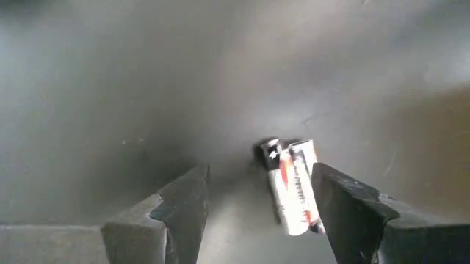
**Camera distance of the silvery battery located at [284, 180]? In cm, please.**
Approx. 13.8cm.

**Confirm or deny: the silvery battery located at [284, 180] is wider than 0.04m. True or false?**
False.

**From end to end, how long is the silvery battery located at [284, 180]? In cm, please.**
Approx. 5.8cm.

